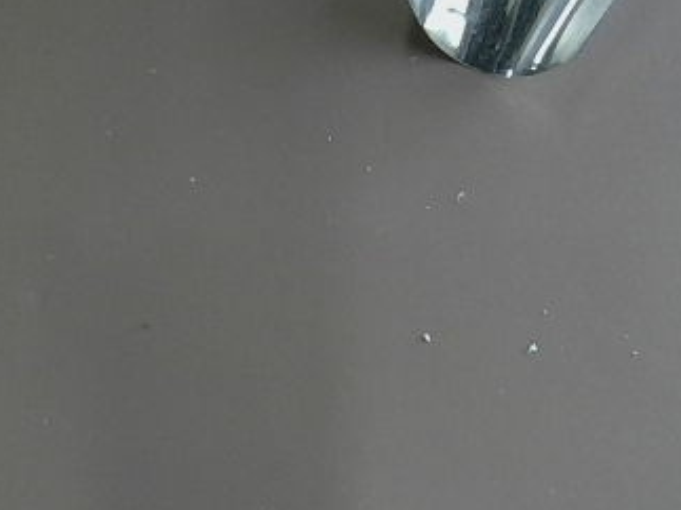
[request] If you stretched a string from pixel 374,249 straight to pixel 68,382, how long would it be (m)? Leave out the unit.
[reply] 0.127
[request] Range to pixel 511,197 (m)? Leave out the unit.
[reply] 0.362
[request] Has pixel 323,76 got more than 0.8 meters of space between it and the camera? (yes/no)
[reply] no
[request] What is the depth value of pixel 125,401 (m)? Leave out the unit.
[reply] 0.378
